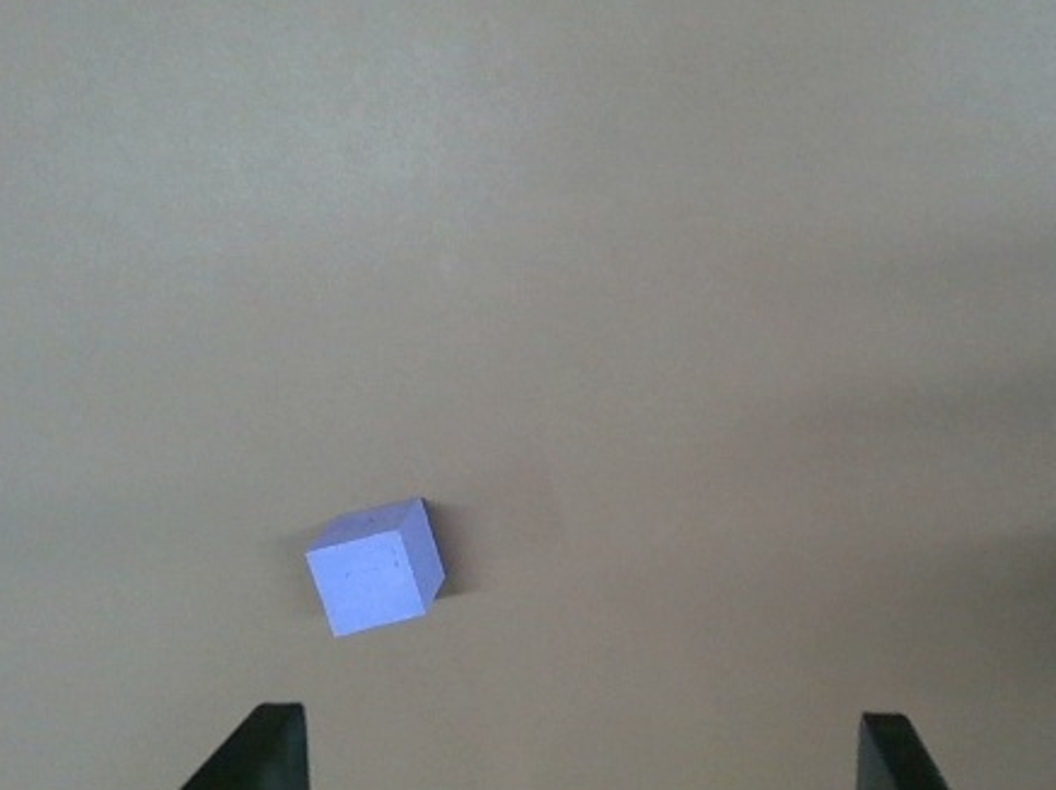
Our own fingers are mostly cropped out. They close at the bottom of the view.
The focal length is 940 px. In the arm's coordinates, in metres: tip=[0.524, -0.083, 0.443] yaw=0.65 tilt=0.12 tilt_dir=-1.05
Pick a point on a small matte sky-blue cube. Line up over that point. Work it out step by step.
Small matte sky-blue cube: pixel (375, 564)
Going straight down, the gripper lands at: (637, 361)
Gap right in the picture: about -0.163 m
Gap up in the picture: about -0.114 m
Picture right, in the arm's axes = (cos(yaw), sin(yaw)) = (cos(0.65), sin(0.65)) = (0.796, 0.605)
Picture up, in the arm's axes = (-sin(yaw), cos(yaw)) = (-0.605, 0.796)
Move = gap right * picture right + gap up * picture up = -0.163 * (0.796, 0.605) + (-0.114) * (-0.605, 0.796) = (-0.061, -0.189) m
New position = tip + move = (0.524, -0.083) + (-0.061, -0.189) = (0.463, -0.272) m
Distance to move = sqrt((-0.061)^2 + (-0.189)^2) = 0.199 m
Lined up to begin with (within 0.02 m)? 0.199 >= 0.02, so no
